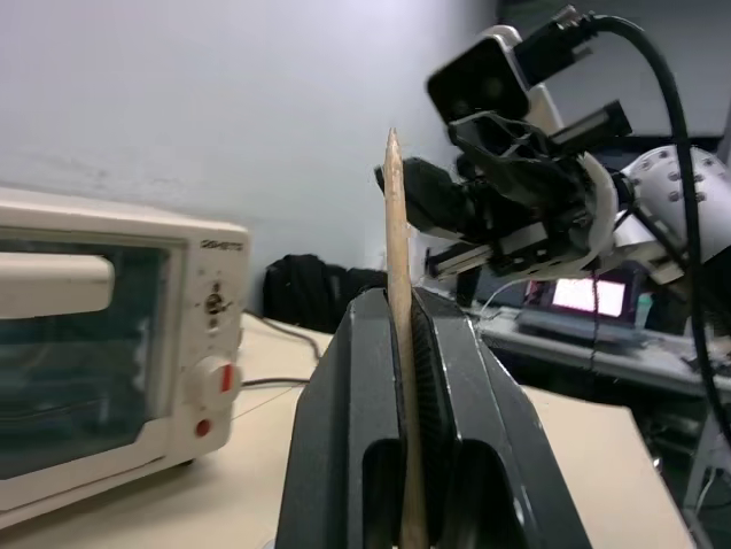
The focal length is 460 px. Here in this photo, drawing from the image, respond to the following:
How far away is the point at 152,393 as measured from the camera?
321mm

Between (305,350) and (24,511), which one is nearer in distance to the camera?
(24,511)

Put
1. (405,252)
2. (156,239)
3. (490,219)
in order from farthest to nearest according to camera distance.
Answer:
(156,239)
(490,219)
(405,252)

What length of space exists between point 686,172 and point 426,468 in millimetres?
224

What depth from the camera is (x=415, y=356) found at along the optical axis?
0.260ft

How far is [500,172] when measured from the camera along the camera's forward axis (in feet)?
0.578

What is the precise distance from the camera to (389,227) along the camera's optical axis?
0.356 feet

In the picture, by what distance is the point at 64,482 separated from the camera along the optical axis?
27.7 centimetres

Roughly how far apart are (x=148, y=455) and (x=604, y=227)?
13.05 inches

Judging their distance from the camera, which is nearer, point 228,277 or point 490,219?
point 490,219

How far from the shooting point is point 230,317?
361mm

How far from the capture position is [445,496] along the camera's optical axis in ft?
0.202

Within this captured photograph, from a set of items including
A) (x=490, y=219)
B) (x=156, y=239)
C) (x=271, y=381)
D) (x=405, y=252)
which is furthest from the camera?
(x=271, y=381)

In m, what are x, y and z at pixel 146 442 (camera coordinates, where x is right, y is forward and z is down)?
(-0.159, 0.320, 0.122)

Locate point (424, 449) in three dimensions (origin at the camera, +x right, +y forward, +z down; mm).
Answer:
(9, 70, 27)

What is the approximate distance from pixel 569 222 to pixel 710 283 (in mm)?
130

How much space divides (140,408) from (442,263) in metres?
0.242

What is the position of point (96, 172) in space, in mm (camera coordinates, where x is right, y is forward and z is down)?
(-457, 751, -173)

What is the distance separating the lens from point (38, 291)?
8.88 inches

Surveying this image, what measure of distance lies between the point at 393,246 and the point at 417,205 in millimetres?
73

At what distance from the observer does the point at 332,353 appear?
74 millimetres

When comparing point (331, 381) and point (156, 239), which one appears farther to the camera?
point (156, 239)

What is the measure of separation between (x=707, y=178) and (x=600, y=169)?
4.10 inches
